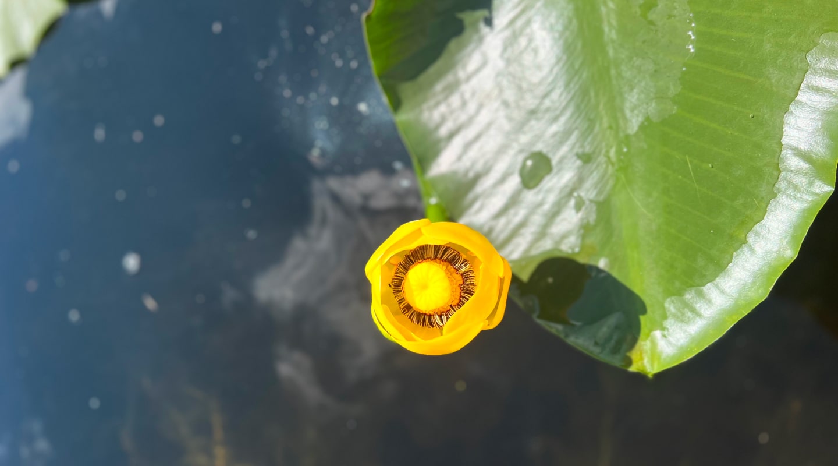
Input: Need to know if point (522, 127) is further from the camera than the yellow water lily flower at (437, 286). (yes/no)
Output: Yes
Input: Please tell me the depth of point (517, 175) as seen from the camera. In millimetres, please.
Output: Approx. 227 millimetres
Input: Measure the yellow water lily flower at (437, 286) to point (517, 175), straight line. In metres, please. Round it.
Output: Approx. 0.06 metres
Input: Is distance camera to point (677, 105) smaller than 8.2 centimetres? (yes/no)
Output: No
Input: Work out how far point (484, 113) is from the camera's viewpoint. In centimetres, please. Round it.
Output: Approx. 23 centimetres
